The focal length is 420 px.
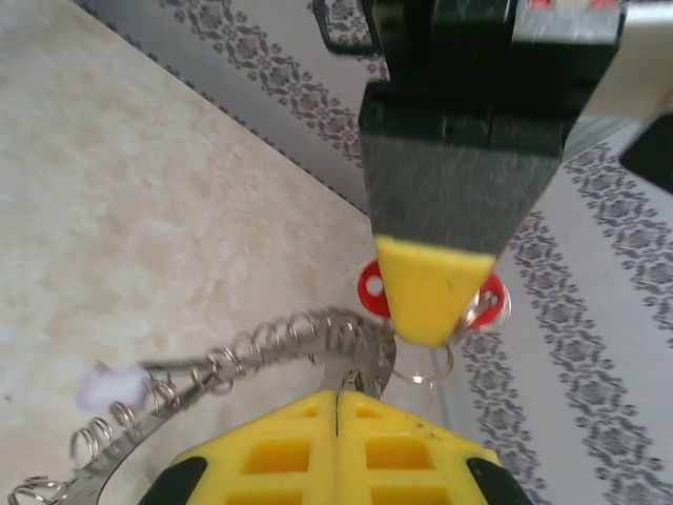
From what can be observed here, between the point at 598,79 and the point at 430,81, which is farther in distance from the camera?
the point at 430,81

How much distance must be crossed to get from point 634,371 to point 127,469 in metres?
0.568

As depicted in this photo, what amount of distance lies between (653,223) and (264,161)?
1.837 feet

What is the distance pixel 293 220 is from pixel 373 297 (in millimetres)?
454

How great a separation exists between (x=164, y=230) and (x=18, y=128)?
0.480 feet

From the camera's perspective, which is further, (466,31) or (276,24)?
(276,24)

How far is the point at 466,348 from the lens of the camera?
69.7cm

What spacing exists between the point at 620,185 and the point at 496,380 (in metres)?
0.356

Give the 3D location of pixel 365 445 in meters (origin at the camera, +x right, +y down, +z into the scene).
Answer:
(0.005, 0.031, 0.068)

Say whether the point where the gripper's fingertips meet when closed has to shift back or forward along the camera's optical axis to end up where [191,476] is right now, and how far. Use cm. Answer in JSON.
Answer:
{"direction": "back", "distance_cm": 3.4}

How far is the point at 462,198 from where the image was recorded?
11.7cm

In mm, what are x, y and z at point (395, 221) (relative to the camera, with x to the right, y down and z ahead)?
(17, -10, 122)

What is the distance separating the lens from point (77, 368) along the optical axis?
11.82 inches

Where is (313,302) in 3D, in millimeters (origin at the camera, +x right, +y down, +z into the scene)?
(-29, 59, 535)

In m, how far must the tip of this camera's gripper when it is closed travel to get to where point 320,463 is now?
0.031

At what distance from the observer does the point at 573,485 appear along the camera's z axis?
1.658 feet

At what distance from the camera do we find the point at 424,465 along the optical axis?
0.222 feet

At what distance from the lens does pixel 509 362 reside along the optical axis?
2.077ft

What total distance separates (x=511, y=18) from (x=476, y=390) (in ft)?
2.096

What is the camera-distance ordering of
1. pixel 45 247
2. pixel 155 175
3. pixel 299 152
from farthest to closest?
pixel 299 152 > pixel 155 175 > pixel 45 247

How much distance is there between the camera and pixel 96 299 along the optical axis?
33.4cm

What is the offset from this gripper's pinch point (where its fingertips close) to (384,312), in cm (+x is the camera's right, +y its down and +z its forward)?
(1.6, -1.6, 5.1)

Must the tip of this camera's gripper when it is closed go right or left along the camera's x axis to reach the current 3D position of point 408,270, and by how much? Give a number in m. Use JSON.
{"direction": "right", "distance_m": 0.021}

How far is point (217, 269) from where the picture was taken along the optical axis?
443 millimetres

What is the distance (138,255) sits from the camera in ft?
1.251

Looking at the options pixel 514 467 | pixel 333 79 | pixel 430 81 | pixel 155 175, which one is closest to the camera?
pixel 430 81

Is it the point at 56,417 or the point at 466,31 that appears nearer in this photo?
the point at 466,31
